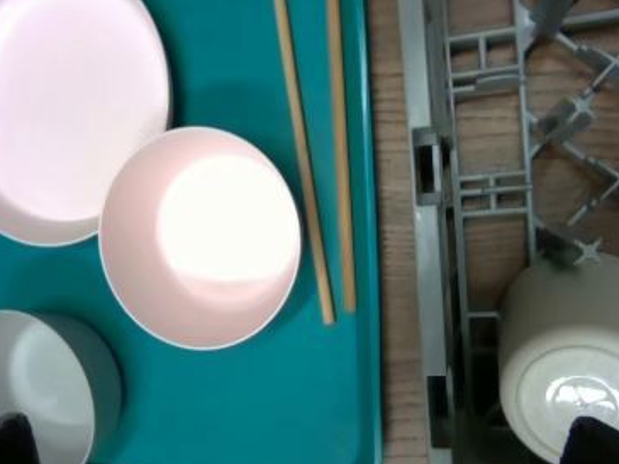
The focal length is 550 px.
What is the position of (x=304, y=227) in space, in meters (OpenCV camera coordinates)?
(-0.003, -0.002, 0.321)

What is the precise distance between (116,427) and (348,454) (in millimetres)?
162

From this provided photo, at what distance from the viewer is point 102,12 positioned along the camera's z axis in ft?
1.138

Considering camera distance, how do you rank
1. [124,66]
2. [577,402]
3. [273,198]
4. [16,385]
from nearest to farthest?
1. [577,402]
2. [273,198]
3. [124,66]
4. [16,385]

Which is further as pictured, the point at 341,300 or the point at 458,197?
the point at 341,300

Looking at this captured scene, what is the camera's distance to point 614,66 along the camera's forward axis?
248 mm

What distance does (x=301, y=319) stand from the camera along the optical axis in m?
0.328

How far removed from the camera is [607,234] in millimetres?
281

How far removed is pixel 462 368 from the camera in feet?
0.894

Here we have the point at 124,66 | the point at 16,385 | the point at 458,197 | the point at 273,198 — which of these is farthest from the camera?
the point at 16,385

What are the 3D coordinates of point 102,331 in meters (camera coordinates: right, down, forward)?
(-0.141, 0.068, 0.368)

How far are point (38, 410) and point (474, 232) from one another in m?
0.323

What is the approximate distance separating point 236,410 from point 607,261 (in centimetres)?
22.7

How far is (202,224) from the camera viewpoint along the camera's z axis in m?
0.332

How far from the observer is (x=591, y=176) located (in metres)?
0.281

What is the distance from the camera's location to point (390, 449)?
320 mm

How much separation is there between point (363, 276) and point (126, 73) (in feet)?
0.642

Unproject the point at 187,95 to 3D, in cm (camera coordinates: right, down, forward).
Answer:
(-7.6, -8.4, 34.0)

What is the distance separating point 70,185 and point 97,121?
4.7 cm

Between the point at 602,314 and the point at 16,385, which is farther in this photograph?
the point at 16,385

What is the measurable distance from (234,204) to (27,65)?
0.180m

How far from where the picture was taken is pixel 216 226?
33.1 cm
